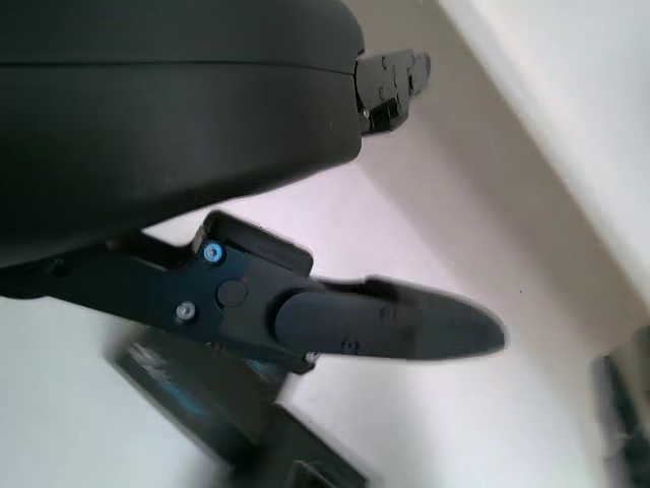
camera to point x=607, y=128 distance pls roughly 42.6 cm
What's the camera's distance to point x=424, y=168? roughly 43.5 cm
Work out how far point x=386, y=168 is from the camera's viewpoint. roughly 42.3 cm
